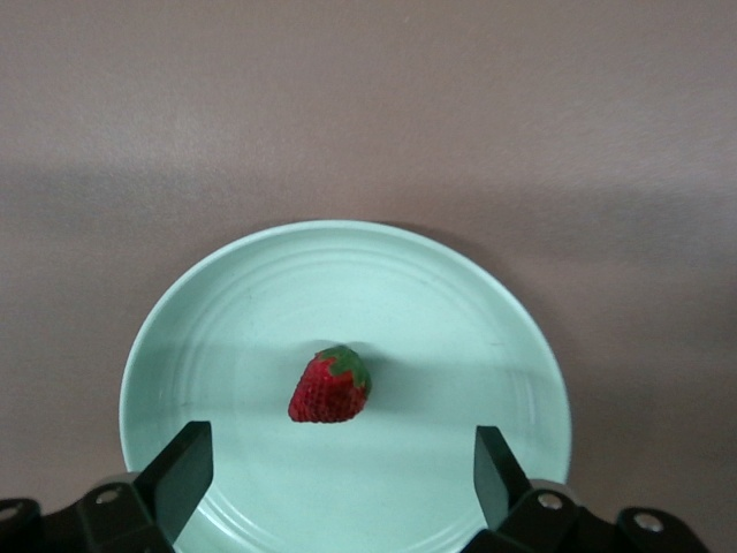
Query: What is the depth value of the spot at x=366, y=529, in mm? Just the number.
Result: 227
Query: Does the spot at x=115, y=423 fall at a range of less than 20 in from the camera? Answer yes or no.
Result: yes
